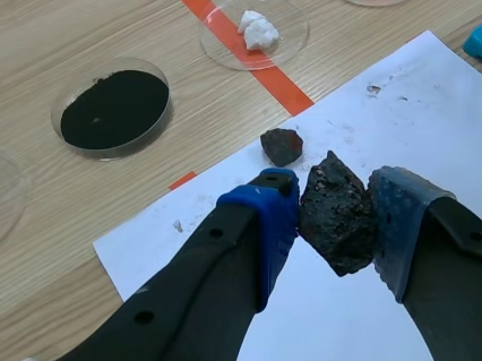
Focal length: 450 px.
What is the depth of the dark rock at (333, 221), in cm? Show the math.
True span ≈ 2.4 cm
Endpoints: (310, 244), (366, 190)
Apparent span = sqrt((366 - 310)^2 + (244 - 190)^2) = 78 px
Depth = focal length * true span / apparent span = 450 * 2.4 / 78 = 13.8 cm
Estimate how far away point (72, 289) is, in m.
0.27
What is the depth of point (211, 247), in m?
0.09
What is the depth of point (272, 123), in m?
0.33
